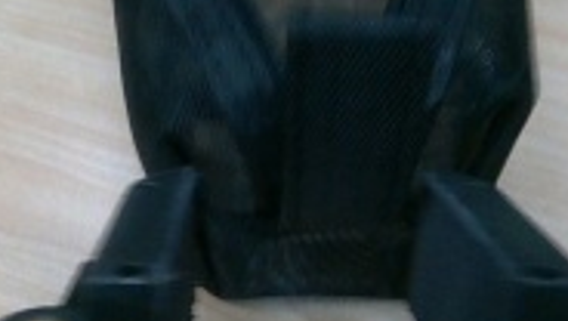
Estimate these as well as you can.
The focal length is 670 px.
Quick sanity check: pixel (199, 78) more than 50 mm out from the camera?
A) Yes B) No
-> A
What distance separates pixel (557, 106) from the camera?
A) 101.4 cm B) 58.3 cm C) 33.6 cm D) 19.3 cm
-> D
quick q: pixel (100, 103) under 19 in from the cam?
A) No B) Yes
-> B
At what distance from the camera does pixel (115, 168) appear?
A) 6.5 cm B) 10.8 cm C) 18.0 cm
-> C
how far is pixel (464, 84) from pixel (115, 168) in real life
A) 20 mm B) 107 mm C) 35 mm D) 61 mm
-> B
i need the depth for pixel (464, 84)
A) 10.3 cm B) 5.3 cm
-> A
